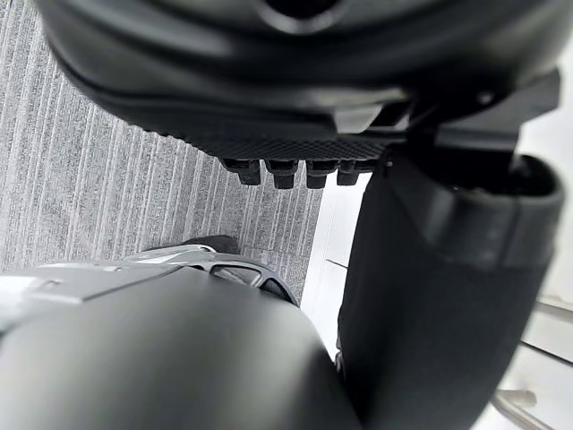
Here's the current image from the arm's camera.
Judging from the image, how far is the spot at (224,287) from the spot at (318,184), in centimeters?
7.6
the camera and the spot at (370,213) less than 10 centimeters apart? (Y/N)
Y
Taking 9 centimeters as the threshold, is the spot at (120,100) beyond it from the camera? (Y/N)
N
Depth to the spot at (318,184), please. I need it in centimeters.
14.5
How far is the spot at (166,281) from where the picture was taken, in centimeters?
9.2
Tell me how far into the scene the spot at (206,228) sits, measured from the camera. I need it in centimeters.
55.4
